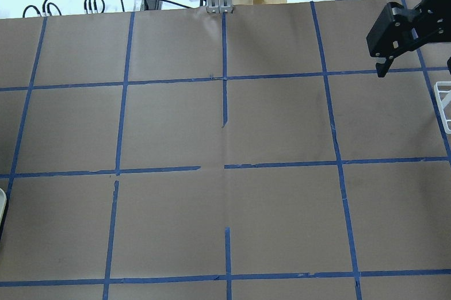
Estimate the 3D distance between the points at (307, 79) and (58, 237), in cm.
66.5
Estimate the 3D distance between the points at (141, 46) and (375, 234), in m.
0.724
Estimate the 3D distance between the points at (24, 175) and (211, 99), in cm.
46.1
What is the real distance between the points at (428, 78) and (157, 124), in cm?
64.6
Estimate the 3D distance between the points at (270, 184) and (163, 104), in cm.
32.2
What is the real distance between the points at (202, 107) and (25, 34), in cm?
54.9
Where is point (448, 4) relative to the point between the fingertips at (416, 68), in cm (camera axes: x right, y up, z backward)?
-3.3, 2.8, 12.9
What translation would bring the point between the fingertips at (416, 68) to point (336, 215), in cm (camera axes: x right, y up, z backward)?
-1.2, -22.2, -30.7
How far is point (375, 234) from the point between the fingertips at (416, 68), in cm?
39.1
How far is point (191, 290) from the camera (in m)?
0.777
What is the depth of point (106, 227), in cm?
83.8
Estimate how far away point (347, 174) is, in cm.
86.2
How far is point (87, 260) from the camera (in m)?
0.812
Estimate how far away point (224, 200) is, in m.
0.851
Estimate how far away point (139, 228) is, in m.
0.836
